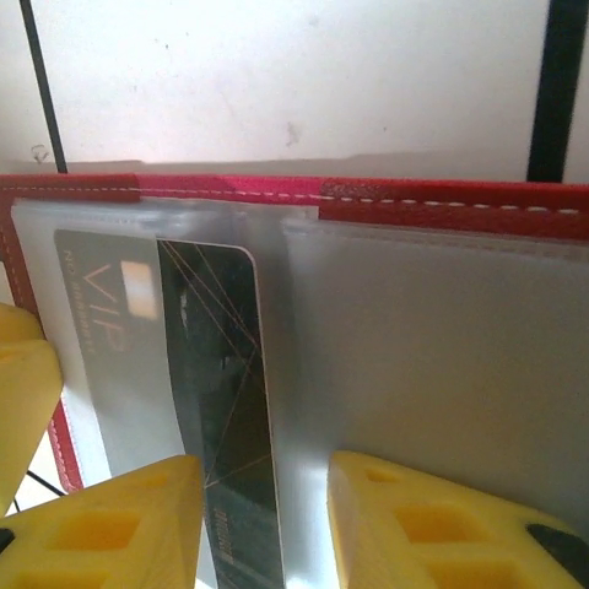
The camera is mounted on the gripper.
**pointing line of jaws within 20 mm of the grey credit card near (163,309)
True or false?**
False

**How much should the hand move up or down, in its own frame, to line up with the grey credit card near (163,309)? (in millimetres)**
Up by 30 mm

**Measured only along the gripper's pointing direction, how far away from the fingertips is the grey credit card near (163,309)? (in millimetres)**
Around 14 mm

